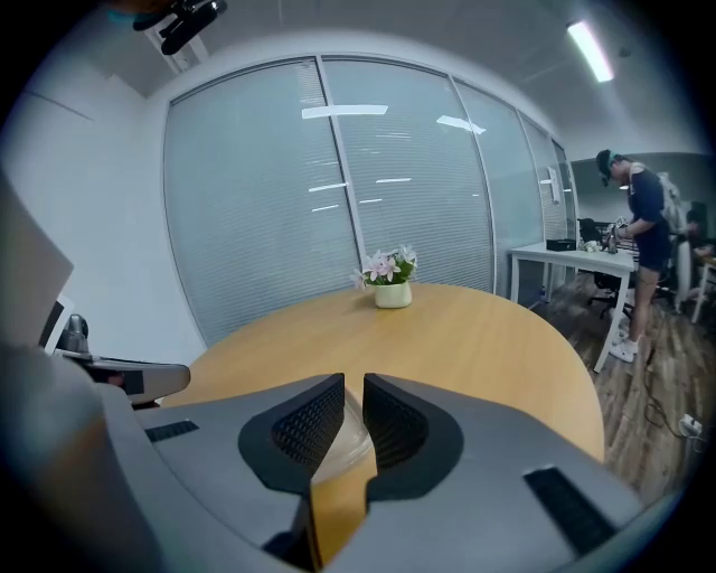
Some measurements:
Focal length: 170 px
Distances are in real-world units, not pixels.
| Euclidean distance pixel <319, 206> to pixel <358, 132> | 49.9 cm |
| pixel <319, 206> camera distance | 81.3 cm |
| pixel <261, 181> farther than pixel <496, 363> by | 49.6 cm |
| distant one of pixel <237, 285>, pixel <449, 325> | Pixel <237, 285> |
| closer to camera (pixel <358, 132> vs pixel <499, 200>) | Pixel <358, 132> |
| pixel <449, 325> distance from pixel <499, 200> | 140.3 cm |
